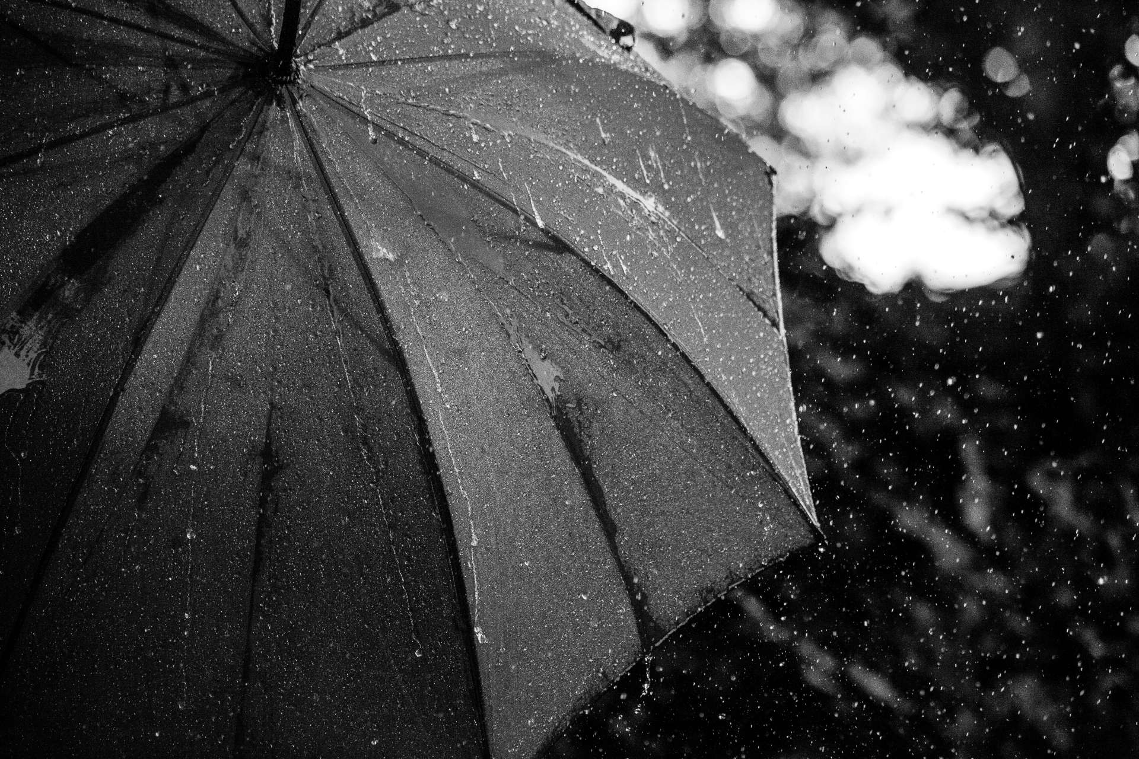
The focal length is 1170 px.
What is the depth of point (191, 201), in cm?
79.2
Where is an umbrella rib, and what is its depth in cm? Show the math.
Pixel: (585, 260)
Endpoints: (312, 89), (821, 533)
Span in pixels = √((821 − 312)² + (533 − 89)²) = 675 px
Actual span ≈ 47.0 cm
Depth = focal length × actual span ÷ span in pixels = 1170 × 47.0 ÷ 675 = 81.5 cm
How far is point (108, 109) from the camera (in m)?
0.770
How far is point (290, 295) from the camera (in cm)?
79.7
